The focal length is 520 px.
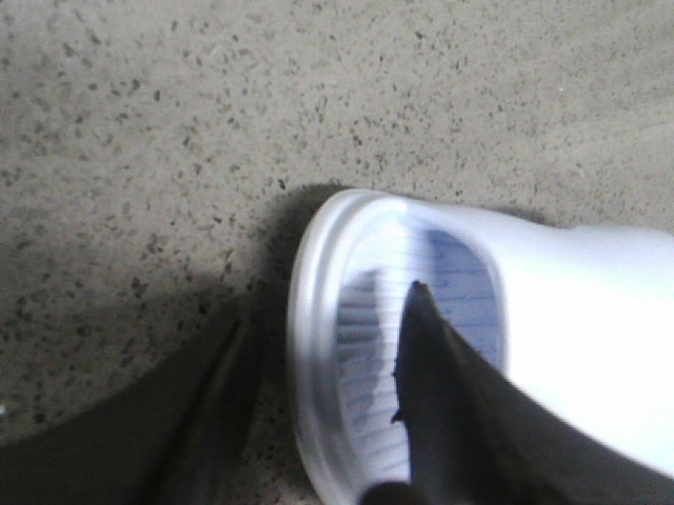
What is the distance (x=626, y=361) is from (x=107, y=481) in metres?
0.133

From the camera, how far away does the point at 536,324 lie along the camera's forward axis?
131mm

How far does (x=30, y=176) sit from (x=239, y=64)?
0.194 feet

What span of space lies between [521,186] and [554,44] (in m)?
0.079

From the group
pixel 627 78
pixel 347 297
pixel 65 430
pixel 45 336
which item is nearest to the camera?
pixel 65 430

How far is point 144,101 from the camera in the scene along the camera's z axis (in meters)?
0.122

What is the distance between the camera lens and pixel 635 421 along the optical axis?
14.3 cm

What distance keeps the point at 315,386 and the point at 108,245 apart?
5.5cm

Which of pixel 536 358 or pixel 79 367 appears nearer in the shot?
pixel 79 367

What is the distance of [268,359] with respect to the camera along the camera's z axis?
0.134 m

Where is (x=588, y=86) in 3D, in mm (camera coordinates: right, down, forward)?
(125, -71, 260)

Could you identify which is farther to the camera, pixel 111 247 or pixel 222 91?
pixel 222 91

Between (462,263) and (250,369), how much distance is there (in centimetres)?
7.3

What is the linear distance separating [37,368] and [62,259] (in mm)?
22

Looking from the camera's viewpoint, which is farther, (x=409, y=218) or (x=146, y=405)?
(x=409, y=218)

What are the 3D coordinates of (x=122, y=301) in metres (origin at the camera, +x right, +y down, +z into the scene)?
(-0.047, 0.016, 0.114)

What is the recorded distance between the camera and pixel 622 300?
143 mm

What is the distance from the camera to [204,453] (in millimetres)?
81

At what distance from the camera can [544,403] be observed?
132 mm

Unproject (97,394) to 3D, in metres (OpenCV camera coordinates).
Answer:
(-0.050, 0.034, 0.109)

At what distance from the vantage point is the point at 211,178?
130 mm

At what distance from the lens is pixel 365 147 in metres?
0.163

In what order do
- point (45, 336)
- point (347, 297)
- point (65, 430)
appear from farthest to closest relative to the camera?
point (347, 297) > point (45, 336) > point (65, 430)
